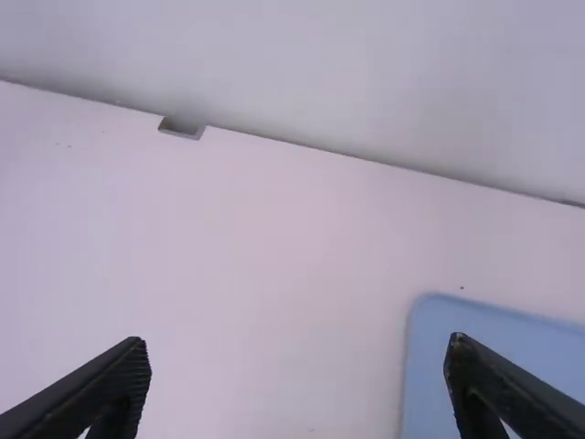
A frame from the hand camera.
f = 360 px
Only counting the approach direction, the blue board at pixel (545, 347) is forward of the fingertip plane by 23 centimetres.
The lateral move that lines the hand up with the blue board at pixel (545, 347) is 28 centimetres right.
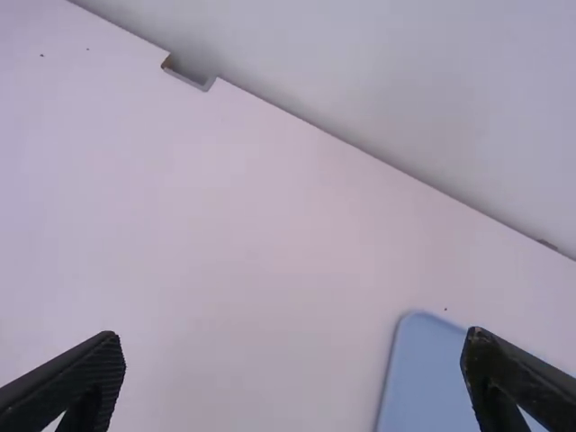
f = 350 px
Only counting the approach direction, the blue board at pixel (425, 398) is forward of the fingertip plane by 19 centimetres.
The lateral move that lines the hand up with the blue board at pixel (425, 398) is 14 centimetres right.
